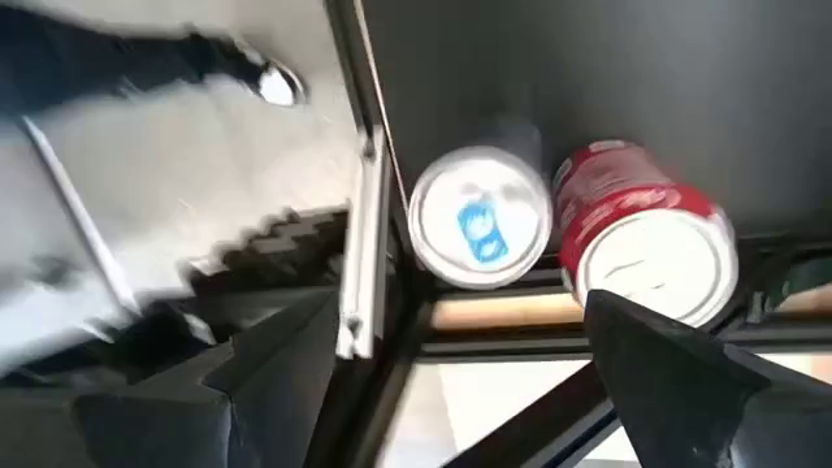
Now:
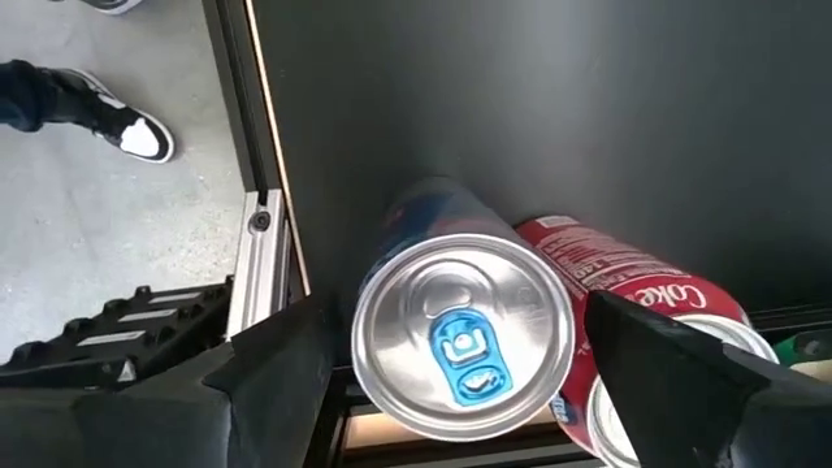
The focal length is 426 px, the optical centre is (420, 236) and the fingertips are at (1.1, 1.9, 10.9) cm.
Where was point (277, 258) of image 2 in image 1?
[381, 183]
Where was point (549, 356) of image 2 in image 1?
[537, 236]
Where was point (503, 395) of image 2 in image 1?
[505, 260]
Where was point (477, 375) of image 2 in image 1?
[488, 245]
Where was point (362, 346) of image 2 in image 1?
[416, 223]
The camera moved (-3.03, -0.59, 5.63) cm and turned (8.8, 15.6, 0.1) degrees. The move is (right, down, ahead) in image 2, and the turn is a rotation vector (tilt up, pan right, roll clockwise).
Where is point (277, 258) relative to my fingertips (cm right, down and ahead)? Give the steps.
Match in image 1: (381, 183)
Lens distortion: small
With the camera's turn undone = (381, 183) rotated by (-8.8, -15.6, -0.1) degrees = (258, 248)
Disparity in x = 258 − 277 = -19 px
Pixels from centre = 258 − 420 = -162 px
Depth = (focal length × move right − pixels from centre × move ahead) / disparity = (426 × (-3.03) − (-162) × 5.63) / (-19) = (-1290.78 − (-912.06)) / (-19) = -378.72 / (-19) = 19.9 cm
Right of the camera = (x − centre x) × depth / focal length = (277 − 420) × 19.9 / 426 = -6.7 cm
Down from the camera = (y − centre y) × depth / focal length = (258 − 236) × 19.9 / 426 = 1.0 cm
Offset = (right, down, depth) − fingertips = (-6.7, 1.0, 19.9) − (1.1, 1.9, 10.9) = (-7.8, -0.9, 9.0) cm
Between the fingers? no
